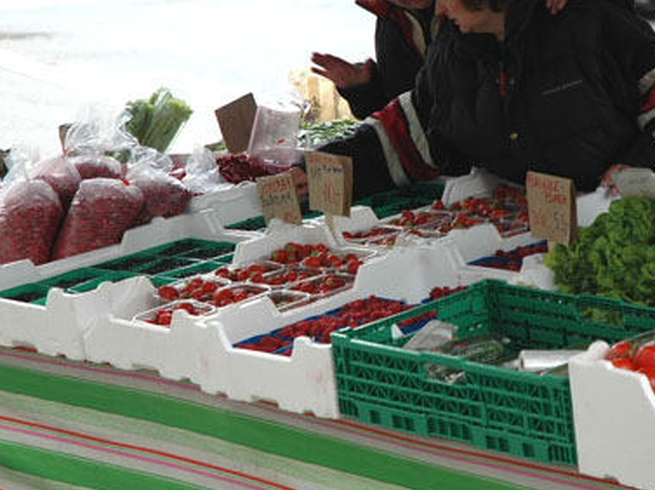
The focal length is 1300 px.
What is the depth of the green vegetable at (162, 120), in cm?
484.8
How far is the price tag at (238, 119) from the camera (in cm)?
449.2
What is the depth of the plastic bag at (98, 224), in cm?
373.2
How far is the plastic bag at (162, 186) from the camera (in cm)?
391.6
